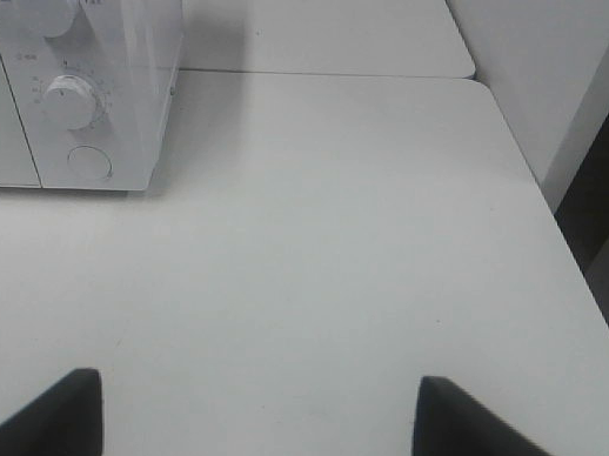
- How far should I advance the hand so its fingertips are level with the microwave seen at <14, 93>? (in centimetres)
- 34.6 cm
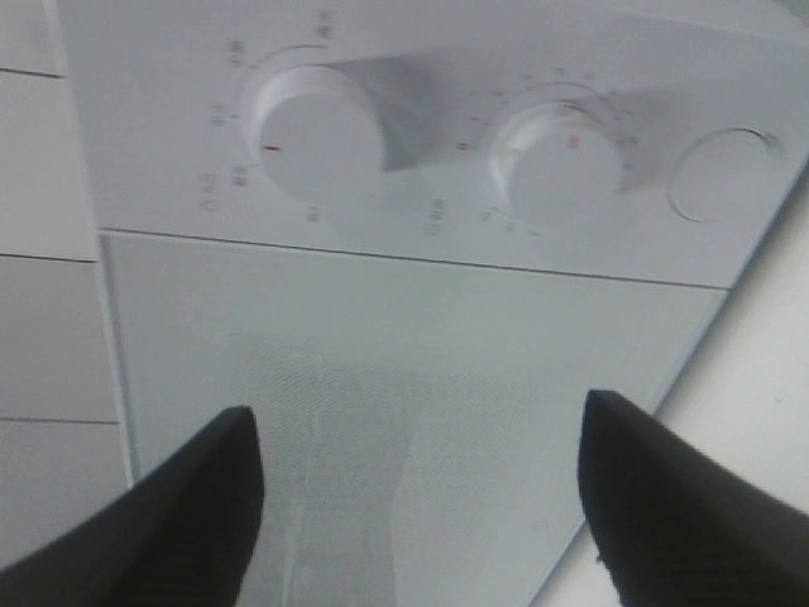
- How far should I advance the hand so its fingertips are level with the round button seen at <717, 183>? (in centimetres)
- 11.0 cm
